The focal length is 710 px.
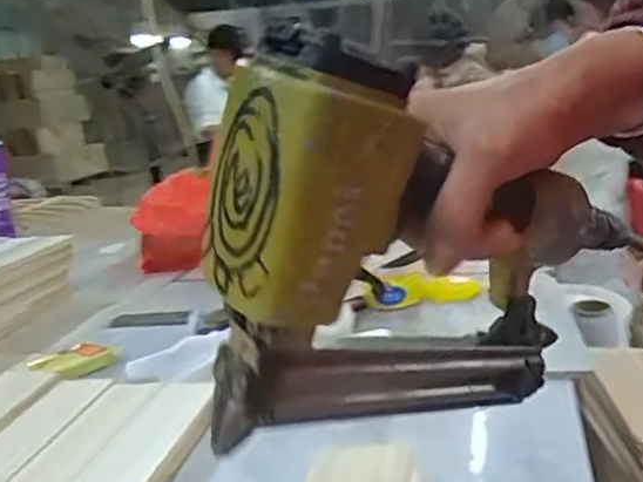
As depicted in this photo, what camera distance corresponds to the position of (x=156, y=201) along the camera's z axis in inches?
49.16

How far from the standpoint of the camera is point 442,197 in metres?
0.29

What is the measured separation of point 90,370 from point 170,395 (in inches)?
6.41

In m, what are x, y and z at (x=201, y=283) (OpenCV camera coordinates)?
(-0.184, 0.065, 1.102)

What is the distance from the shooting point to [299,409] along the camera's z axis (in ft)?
1.00

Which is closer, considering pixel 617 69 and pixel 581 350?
pixel 617 69

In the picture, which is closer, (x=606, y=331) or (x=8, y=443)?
(x=8, y=443)

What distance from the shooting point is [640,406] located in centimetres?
98.8

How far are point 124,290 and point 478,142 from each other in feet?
3.10

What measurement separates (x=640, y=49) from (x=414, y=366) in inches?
7.47

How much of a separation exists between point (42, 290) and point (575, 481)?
789mm

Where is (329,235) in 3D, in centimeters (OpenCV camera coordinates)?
(0.3, -0.2, 24.7)

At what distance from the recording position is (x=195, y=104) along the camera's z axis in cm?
282.4

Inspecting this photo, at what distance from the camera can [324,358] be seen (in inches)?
12.04

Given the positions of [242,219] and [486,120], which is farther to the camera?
[486,120]

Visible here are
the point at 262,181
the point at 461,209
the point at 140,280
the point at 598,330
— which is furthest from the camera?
the point at 140,280

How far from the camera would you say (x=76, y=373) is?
2.606ft

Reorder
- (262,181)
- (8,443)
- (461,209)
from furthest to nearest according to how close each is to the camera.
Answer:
1. (8,443)
2. (461,209)
3. (262,181)

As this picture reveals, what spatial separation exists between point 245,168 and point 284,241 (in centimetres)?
3.1

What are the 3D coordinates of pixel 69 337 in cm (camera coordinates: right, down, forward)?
(-33.5, 12.8, 96.9)

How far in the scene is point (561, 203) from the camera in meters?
0.33

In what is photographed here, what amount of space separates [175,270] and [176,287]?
4.49 inches

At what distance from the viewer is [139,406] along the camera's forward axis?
0.67 meters
